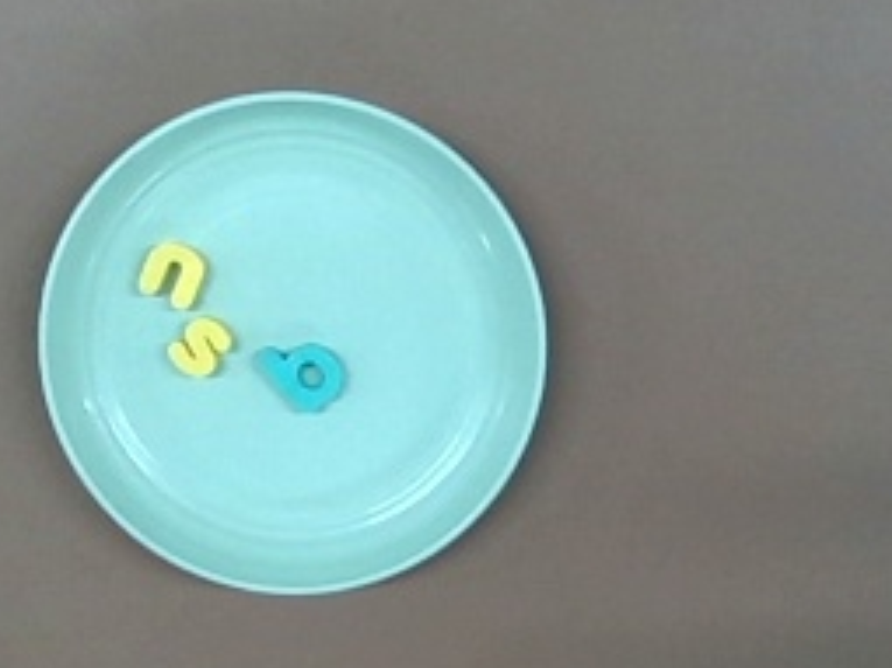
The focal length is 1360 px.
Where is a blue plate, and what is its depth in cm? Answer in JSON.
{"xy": [344, 236], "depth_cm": 53.8}
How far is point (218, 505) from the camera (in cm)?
55.9
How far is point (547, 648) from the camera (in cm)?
58.1
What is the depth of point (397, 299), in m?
0.543
